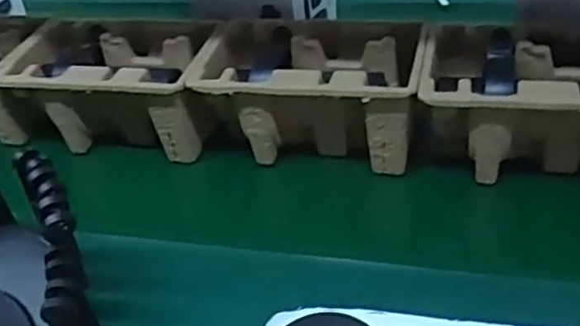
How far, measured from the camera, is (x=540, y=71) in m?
0.625

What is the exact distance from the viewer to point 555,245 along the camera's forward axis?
0.634 meters

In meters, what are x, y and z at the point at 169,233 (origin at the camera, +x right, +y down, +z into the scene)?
(-0.143, 0.084, 0.759)

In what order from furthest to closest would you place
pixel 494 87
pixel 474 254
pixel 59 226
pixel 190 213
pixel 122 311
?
1. pixel 190 213
2. pixel 474 254
3. pixel 494 87
4. pixel 122 311
5. pixel 59 226

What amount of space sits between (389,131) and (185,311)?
0.253m

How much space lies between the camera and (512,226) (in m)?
0.642

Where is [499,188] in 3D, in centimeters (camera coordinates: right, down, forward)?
(20.8, 2.6, 63.6)

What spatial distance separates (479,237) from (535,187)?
0.076 m

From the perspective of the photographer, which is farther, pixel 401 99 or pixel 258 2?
pixel 258 2

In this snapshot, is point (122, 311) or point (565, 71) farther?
point (565, 71)

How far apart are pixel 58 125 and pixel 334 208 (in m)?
0.326

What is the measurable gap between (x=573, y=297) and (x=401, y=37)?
1.102ft

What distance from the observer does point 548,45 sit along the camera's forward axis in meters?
0.615

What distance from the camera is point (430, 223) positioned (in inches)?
26.66

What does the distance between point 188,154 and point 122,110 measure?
9.5cm

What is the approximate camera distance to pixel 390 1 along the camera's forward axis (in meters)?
1.014

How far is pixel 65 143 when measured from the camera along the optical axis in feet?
2.471

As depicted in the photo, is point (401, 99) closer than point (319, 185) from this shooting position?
Yes

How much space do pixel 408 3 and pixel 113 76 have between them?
1.685 feet

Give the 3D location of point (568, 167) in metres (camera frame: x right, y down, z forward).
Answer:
(0.269, 0.004, 0.619)

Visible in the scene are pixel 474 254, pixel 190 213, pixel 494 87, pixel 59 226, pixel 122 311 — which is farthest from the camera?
pixel 190 213

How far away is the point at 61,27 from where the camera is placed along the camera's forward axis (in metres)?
0.774

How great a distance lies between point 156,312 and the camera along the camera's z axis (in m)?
0.541
